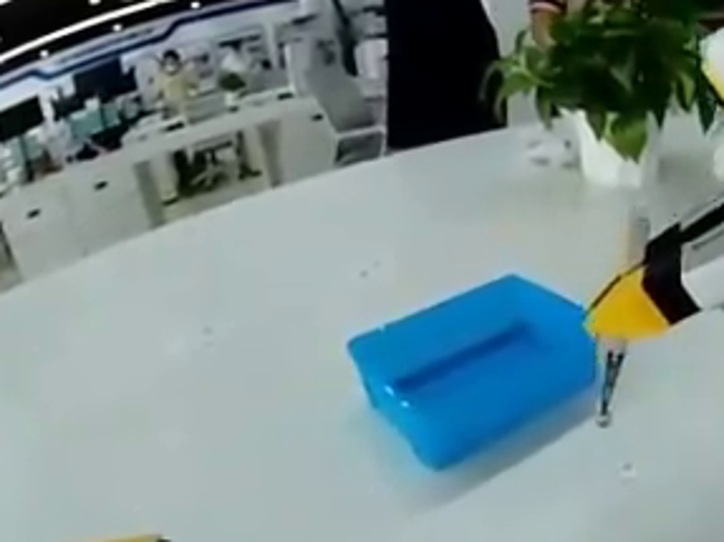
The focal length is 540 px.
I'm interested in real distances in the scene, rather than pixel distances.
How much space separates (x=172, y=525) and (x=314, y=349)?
0.23 m

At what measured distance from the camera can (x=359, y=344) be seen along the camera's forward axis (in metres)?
0.41

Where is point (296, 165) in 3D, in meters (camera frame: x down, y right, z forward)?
(-0.569, -0.365, 2.848)

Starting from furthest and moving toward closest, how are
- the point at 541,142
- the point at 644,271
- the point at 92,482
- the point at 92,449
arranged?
the point at 541,142
the point at 92,449
the point at 92,482
the point at 644,271

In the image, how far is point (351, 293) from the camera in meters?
0.61

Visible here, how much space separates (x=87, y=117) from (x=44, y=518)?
5.05 m

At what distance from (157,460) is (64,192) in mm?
2354

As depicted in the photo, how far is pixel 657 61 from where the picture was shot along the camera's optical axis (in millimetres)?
616

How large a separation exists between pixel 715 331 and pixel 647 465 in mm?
182

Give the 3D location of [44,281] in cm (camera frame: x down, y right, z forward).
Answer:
(1.3, -65.4, 95.0)

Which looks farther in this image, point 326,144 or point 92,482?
point 326,144

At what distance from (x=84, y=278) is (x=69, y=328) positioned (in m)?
0.22

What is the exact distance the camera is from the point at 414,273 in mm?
630

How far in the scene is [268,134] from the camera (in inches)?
115.72

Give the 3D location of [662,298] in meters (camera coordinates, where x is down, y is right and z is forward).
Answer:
(0.012, 0.131, 0.207)

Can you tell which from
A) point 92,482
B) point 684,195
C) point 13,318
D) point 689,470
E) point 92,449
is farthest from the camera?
point 13,318

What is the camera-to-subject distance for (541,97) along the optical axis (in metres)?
0.77

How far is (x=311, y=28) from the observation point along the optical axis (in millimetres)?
5145

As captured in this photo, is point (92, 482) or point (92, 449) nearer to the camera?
point (92, 482)

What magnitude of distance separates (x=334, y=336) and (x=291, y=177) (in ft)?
8.14

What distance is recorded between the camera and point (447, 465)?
1.120 feet

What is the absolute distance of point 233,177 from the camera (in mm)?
4619

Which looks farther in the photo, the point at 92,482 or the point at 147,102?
the point at 147,102
